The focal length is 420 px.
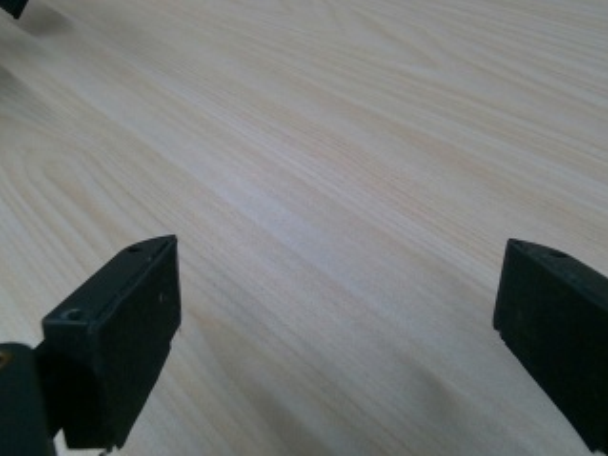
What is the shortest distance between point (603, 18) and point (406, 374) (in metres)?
0.241

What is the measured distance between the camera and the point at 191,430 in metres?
0.116

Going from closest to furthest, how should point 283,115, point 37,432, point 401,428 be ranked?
point 37,432 → point 401,428 → point 283,115

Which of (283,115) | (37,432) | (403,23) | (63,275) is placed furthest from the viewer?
(403,23)

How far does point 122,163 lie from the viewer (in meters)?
0.177

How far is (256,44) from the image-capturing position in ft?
0.750

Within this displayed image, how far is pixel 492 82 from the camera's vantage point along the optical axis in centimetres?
20.4

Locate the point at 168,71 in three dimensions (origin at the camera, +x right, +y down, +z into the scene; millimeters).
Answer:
(-71, -82, 216)

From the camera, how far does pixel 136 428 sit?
116 millimetres

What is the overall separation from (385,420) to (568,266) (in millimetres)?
65

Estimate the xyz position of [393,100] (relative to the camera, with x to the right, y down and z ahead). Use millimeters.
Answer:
(43, -61, 198)

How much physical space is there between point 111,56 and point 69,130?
0.061 metres

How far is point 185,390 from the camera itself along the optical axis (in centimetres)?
12.2

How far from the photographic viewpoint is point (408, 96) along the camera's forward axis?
0.199 m

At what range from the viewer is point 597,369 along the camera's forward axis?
7.0cm

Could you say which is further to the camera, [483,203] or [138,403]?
[483,203]

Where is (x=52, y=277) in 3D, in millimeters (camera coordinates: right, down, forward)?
(-90, 18, 145)

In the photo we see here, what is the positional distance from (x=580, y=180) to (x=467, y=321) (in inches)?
3.26

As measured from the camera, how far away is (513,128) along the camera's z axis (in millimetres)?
184

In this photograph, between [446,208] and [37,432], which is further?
[446,208]

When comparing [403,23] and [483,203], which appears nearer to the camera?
[483,203]

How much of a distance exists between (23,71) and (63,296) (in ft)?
0.496

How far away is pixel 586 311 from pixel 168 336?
0.261ft
